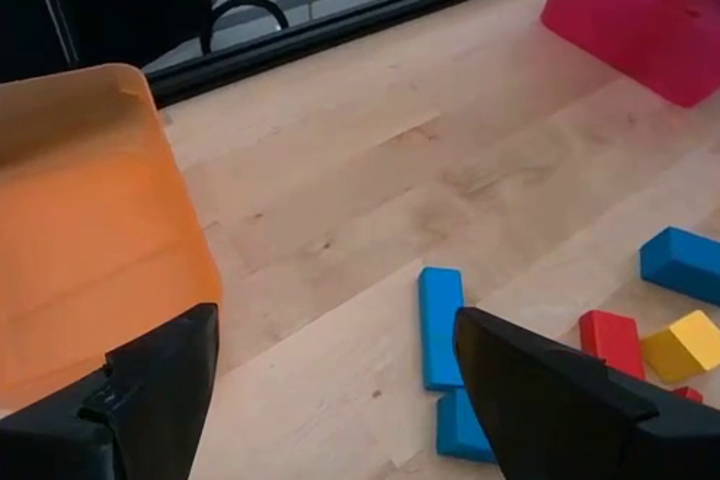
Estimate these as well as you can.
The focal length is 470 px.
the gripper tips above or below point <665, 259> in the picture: below
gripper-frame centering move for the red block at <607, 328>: right 18.6 cm, down 9.0 cm
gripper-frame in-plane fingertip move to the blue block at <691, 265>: right 25.2 cm, down 5.9 cm
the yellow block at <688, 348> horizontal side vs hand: right
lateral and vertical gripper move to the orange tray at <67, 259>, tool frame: left 15.2 cm, down 5.1 cm
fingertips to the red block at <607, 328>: 26.4 cm
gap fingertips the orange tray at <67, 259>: 23.9 cm
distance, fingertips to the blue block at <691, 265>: 32.1 cm
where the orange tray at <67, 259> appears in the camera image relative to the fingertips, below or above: above
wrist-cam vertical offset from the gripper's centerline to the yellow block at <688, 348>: down 9.3 cm
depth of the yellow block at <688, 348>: 27.6 cm
